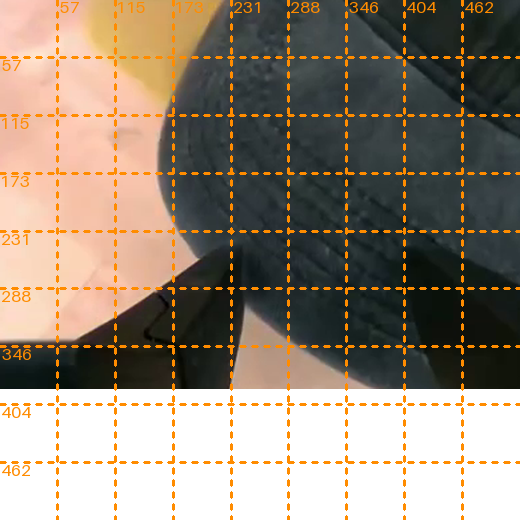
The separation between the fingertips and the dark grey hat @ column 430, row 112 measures 2.4 inches.
